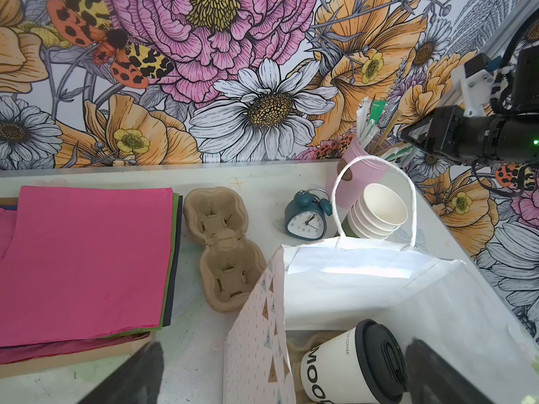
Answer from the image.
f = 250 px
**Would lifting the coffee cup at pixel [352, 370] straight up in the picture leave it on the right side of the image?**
yes

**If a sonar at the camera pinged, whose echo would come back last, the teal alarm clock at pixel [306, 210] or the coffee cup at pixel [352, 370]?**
the teal alarm clock

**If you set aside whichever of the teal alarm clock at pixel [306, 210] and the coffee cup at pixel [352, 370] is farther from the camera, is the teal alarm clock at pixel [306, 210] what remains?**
no

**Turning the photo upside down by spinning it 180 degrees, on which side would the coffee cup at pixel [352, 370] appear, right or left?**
left

